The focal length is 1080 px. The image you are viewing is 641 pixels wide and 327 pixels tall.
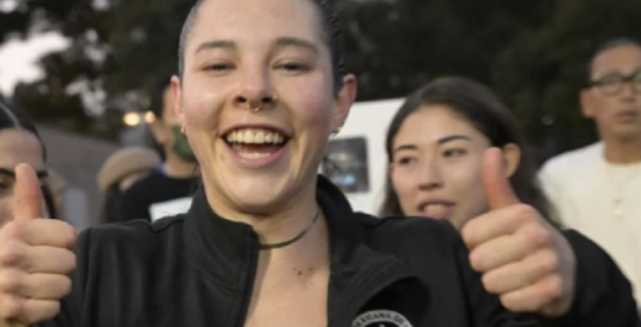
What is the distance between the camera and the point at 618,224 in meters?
4.69

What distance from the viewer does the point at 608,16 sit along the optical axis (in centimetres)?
1951

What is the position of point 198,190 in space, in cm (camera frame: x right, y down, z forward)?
(-25, 5, 218)

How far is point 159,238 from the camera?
6.90 ft

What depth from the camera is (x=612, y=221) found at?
4713 mm

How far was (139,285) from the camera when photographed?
6.49ft

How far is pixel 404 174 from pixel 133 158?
372 cm

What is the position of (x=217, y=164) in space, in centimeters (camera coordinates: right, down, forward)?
(-20, 0, 208)

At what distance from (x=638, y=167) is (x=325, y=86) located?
2.94 metres

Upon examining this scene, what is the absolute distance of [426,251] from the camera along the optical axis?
209cm

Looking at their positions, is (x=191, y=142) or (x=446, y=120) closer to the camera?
(x=191, y=142)

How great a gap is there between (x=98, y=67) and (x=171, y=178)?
111 ft

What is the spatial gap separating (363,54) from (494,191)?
91.3 ft

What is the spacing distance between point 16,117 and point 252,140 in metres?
1.35

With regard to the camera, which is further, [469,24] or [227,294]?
[469,24]

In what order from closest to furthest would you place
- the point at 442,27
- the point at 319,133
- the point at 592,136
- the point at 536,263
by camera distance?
the point at 536,263 < the point at 319,133 < the point at 592,136 < the point at 442,27

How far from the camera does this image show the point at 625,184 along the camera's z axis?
15.4 ft

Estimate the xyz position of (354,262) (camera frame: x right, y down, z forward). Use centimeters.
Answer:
(6, 19, 207)

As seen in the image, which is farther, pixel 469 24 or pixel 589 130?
pixel 469 24

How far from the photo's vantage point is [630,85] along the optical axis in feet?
15.8

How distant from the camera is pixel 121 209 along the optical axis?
527 cm

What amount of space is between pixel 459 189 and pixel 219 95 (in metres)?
1.60

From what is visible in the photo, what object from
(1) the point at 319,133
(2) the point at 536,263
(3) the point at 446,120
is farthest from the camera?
(3) the point at 446,120
